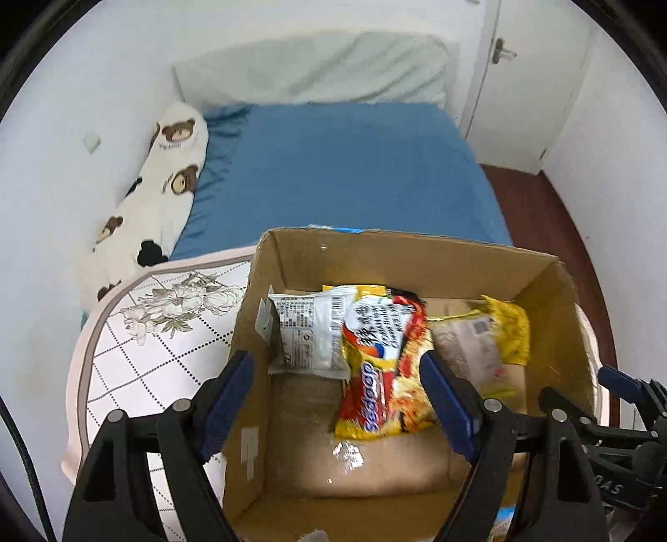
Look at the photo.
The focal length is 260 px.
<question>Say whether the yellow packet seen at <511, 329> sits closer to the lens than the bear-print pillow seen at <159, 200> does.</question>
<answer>Yes</answer>
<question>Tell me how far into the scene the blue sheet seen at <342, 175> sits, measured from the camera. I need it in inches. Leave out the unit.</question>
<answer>34.4</answer>
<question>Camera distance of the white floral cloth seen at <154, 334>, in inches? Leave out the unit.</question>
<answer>10.3</answer>
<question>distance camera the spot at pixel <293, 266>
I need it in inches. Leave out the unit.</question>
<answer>10.4</answer>
